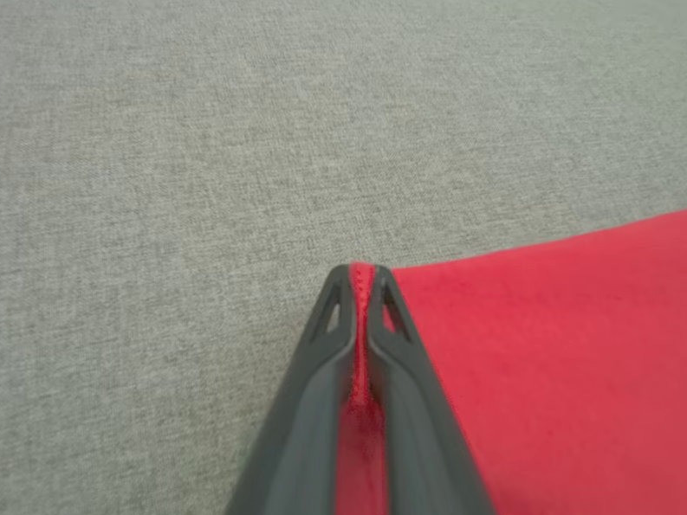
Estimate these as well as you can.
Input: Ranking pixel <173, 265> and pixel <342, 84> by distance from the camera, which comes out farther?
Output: Pixel <342, 84> is deeper.
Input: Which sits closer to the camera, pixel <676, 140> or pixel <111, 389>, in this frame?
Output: Pixel <111, 389> is in front.
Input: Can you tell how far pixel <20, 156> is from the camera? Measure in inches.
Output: It's about 5.5 inches away.
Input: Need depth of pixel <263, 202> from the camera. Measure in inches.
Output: Its depth is about 5.7 inches.
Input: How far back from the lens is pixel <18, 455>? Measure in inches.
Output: 4.0 inches.
